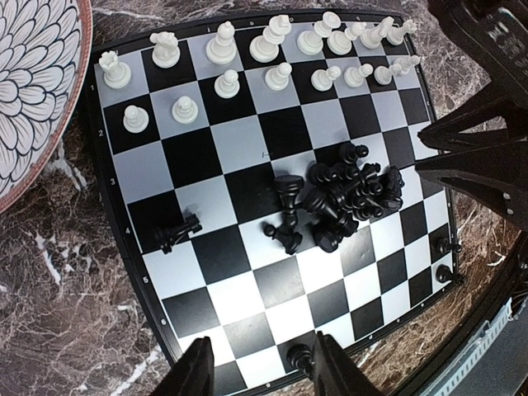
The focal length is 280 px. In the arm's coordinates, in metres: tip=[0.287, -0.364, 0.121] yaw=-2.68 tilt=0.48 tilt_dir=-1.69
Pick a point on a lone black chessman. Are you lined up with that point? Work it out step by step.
Lone black chessman: pixel (301, 357)
Spot straight below the gripper: (225, 280)
Gap right in the image: about 0.052 m
Gap up in the image: about -0.065 m
Image right, in the arm's axes = (cos(yaw), sin(yaw)) = (cos(-2.68), sin(-2.68)) = (-0.895, -0.445)
Image up, in the arm's axes = (-sin(yaw), cos(yaw)) = (0.445, -0.895)
Move = gap right * image right + gap up * image up = 0.052 * (-0.895, -0.445) + (-0.065) * (0.445, -0.895) = (-0.075, 0.035) m
Target = tip + move = (0.287, -0.364) + (-0.075, 0.035) = (0.212, -0.329) m
Length of the move = sqrt((-0.075)^2 + 0.035^2) = 0.083 m
Lined up (within 0.02 m)? 0.083 >= 0.02, so no
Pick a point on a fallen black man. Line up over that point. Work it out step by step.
Fallen black man: pixel (177, 232)
Spot straight below the gripper: (225, 280)
Gap right in the image: about -0.029 m
Gap up in the image: about 0.034 m
Image right, in the arm's axes = (cos(yaw), sin(yaw)) = (cos(-2.68), sin(-2.68)) = (-0.895, -0.445)
Image up, in the arm's axes = (-sin(yaw), cos(yaw)) = (0.445, -0.895)
Move = gap right * image right + gap up * image up = -0.029 * (-0.895, -0.445) + 0.034 * (0.445, -0.895) = (0.041, -0.018) m
Target = tip + move = (0.287, -0.364) + (0.041, -0.018) = (0.328, -0.382) m
Length of the move = sqrt(0.041^2 + (-0.018)^2) = 0.045 m
Already lined up (within 0.02 m)? 0.045 >= 0.02, so no
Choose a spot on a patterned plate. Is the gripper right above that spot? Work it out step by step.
Patterned plate: pixel (33, 74)
Spot straight below the gripper: (225, 280)
Gap right in the image: about -0.139 m
Gap up in the image: about 0.145 m
Image right, in the arm's axes = (cos(yaw), sin(yaw)) = (cos(-2.68), sin(-2.68)) = (-0.895, -0.445)
Image up, in the arm's axes = (-sin(yaw), cos(yaw)) = (0.445, -0.895)
Move = gap right * image right + gap up * image up = -0.139 * (-0.895, -0.445) + 0.145 * (0.445, -0.895) = (0.189, -0.068) m
Target = tip + move = (0.287, -0.364) + (0.189, -0.068) = (0.476, -0.432) m
Length of the move = sqrt(0.189^2 + (-0.068)^2) = 0.201 m
Lined up (within 0.02 m)? 0.201 >= 0.02, so no
